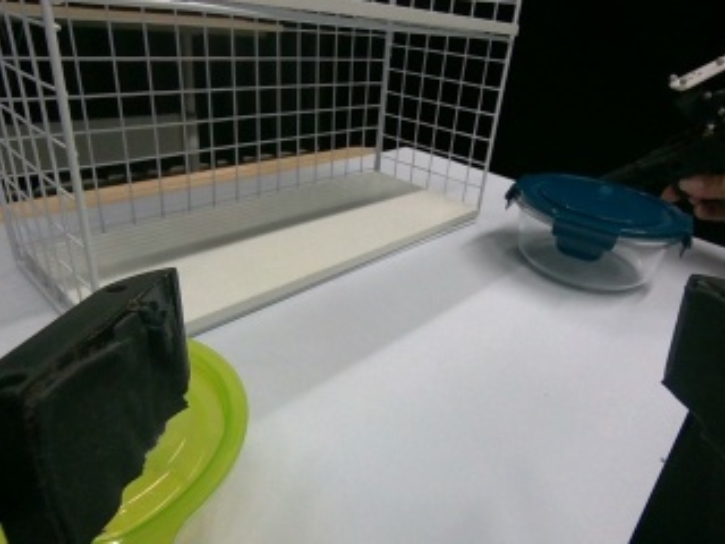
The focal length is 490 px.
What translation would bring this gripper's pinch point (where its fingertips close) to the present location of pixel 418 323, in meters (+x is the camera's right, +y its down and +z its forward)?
(0.026, 0.030, 0.242)

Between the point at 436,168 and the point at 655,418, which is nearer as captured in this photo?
the point at 655,418

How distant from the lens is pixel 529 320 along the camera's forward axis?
370mm

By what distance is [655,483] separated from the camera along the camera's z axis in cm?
24.1

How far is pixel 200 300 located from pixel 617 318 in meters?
0.32

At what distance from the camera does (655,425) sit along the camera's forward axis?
27.9 centimetres

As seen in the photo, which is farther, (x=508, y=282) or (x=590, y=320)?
(x=508, y=282)

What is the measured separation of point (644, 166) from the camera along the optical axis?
477mm

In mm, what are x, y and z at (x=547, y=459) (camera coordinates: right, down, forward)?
(96, 97, 251)

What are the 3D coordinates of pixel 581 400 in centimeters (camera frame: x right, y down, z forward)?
(13.3, 7.8, 29.4)

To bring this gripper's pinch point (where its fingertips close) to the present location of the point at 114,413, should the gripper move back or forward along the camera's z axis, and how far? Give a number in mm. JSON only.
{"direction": "back", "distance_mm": 41}

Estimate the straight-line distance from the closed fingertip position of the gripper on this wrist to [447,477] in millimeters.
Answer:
157

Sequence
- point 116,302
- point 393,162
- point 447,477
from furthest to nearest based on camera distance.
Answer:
point 393,162 → point 447,477 → point 116,302

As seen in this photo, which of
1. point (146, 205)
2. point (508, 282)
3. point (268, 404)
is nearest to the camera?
point (268, 404)

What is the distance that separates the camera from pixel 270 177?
60.1 centimetres

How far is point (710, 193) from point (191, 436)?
50.2 cm

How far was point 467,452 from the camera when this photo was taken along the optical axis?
25.1cm

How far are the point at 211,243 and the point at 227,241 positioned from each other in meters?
0.01

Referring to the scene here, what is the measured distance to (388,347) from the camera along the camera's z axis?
0.32 meters

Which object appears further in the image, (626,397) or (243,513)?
(626,397)

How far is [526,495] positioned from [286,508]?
4.41 inches

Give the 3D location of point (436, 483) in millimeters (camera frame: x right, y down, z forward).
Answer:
(35, 101, 232)

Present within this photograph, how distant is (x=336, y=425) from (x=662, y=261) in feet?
1.34

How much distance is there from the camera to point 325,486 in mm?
226

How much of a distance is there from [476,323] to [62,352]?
0.32 metres

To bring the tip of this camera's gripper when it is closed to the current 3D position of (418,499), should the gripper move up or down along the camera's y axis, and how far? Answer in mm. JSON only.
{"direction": "down", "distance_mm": 98}

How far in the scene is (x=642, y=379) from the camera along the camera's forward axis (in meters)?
0.32
